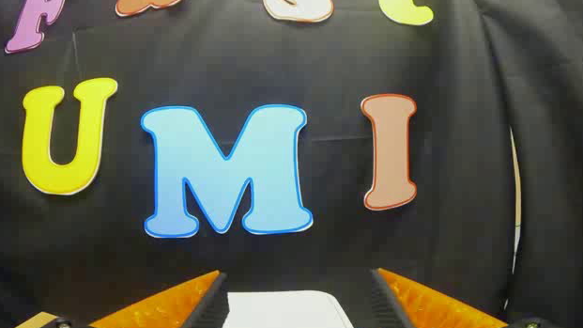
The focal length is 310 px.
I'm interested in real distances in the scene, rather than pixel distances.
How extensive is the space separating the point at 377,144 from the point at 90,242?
0.707m

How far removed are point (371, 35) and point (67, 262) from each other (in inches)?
40.06

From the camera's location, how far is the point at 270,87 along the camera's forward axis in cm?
63.9

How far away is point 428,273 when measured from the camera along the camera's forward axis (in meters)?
0.686

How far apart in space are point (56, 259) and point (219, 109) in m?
0.593

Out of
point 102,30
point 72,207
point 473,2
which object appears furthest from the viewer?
point 473,2

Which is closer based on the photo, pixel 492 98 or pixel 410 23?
pixel 492 98

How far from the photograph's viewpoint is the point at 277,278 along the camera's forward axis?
2.017ft

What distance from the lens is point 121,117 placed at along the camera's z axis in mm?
576

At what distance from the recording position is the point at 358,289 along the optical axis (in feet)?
2.150

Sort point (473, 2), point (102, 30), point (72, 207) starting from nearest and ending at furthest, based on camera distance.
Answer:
1. point (72, 207)
2. point (102, 30)
3. point (473, 2)

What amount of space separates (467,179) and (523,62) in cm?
38.0

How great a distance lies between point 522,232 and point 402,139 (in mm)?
416

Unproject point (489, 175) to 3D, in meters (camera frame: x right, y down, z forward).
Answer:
(0.489, 0.039, 0.628)

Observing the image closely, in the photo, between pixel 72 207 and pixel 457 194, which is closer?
pixel 72 207

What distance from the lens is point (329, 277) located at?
0.641 meters

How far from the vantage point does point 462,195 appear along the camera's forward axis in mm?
665

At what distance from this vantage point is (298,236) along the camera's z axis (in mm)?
618

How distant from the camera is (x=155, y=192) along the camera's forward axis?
1.843 feet

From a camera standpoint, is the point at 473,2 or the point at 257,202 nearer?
the point at 257,202

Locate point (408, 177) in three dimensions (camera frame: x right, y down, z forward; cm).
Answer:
(27.9, 3.8, 67.7)

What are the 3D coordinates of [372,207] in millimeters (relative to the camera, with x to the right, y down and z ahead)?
(181, 112, 654)

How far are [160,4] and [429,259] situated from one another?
1.052 meters
